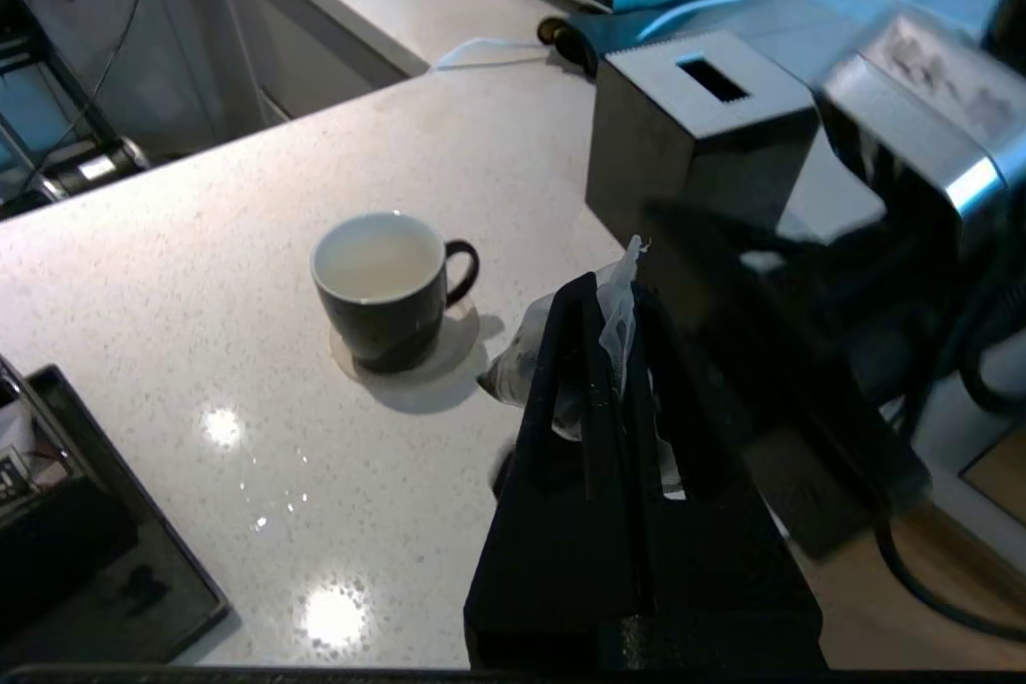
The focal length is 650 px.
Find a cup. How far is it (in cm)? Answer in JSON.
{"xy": [378, 258], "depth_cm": 45.0}
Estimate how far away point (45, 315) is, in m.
0.506
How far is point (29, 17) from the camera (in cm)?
113.8
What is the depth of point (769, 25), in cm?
85.8
